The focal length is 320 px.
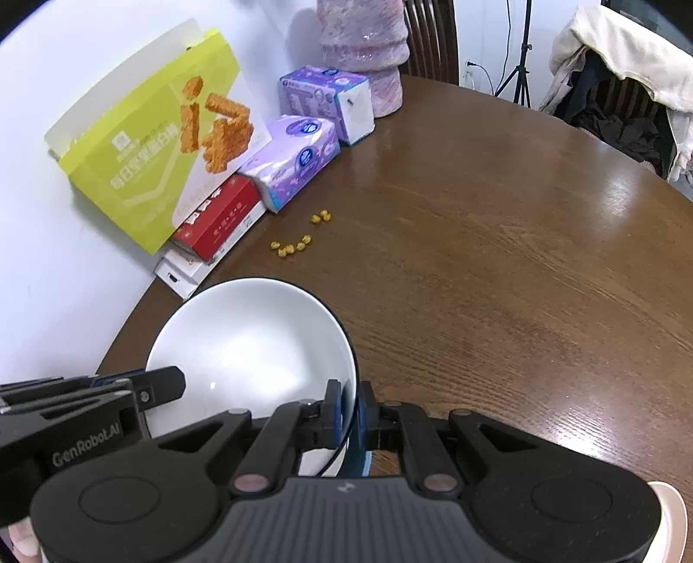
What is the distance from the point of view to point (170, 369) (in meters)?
0.149

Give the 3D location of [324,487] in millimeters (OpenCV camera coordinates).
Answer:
(-5, 33, 55)

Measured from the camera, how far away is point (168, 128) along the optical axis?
0.808ft

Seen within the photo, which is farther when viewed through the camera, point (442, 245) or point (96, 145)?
point (442, 245)

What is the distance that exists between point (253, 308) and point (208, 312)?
2.5cm

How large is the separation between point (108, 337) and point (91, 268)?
10.5cm

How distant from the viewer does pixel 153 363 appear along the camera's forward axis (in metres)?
0.148

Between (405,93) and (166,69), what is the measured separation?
44.8cm

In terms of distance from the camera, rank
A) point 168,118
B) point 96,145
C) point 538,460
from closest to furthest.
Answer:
point 538,460, point 96,145, point 168,118

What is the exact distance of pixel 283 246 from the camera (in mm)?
372

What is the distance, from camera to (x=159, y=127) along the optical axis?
237 mm

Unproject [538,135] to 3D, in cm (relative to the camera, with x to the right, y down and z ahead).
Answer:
(31.8, -29.7, 41.2)

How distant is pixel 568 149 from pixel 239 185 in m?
0.513

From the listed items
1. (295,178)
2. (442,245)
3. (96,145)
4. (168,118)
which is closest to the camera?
(96,145)

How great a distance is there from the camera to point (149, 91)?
0.666ft

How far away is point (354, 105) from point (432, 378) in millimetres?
368

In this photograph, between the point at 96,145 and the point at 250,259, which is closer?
the point at 96,145

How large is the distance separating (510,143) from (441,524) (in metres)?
0.527

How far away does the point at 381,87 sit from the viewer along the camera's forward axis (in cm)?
41.3

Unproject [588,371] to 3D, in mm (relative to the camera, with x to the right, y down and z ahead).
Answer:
(245, 60, 258)

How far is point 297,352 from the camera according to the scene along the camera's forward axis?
0.169 meters

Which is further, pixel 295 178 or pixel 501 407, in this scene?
pixel 295 178

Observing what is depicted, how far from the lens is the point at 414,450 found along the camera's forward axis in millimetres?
69
